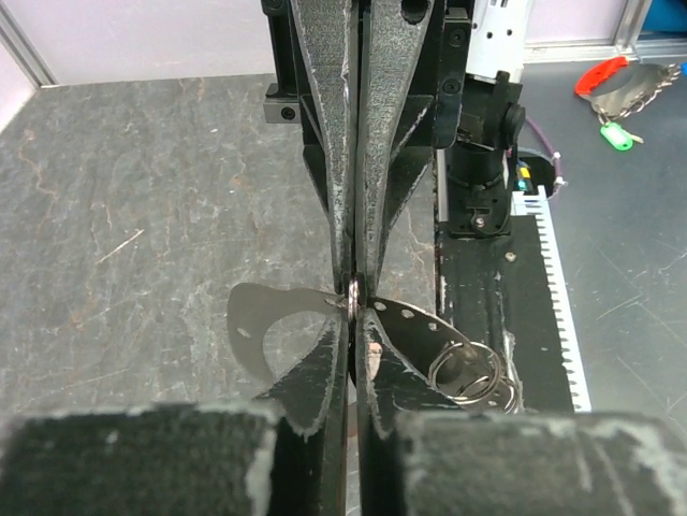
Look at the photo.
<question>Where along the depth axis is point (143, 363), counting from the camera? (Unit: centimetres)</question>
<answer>48.4 cm</answer>
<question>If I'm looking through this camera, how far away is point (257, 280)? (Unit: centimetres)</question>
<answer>53.0 cm</answer>
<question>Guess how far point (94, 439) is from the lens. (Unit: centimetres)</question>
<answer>3.3 cm</answer>
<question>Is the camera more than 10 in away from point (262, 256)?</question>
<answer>yes</answer>
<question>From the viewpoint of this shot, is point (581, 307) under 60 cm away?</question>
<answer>yes</answer>
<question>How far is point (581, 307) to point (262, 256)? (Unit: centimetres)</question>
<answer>35.0 cm</answer>
